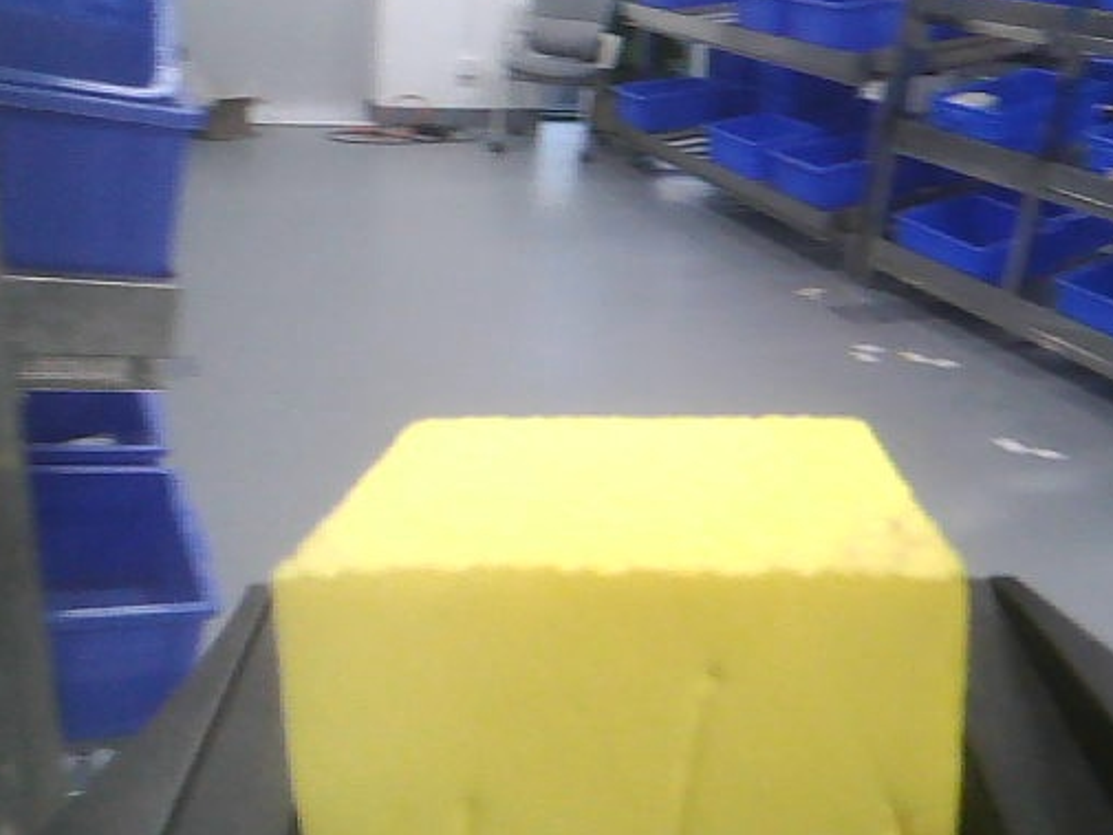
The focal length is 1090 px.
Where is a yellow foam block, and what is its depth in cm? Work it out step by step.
Pixel: (622, 692)
Opposite edges: (281, 669), (966, 669)
Size in the image = 966 - 281 = 685 px
True size ≈ 5.0 cm
Distance = focal length * true size / size in the image = 1090 * 5.0 / 685 = 8.0 cm
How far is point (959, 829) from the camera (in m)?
0.084
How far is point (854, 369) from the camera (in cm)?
316.3
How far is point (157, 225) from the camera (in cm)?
86.5
